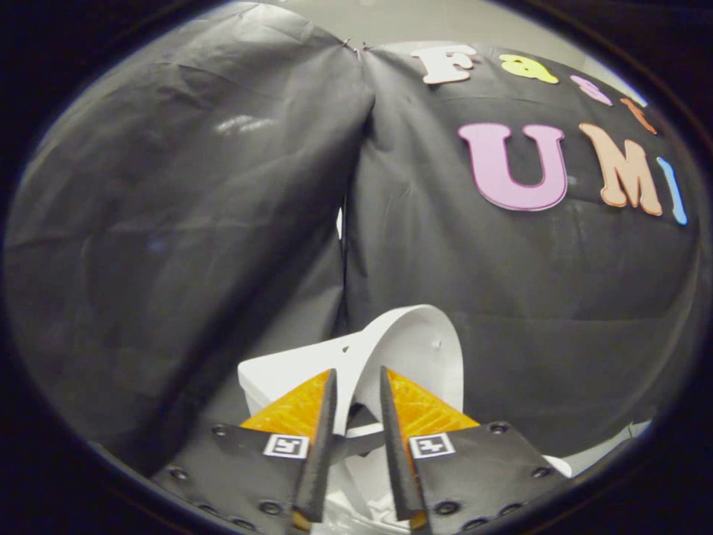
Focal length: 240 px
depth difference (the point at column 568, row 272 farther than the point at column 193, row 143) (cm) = 15
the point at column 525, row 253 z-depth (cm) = 50
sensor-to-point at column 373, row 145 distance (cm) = 64
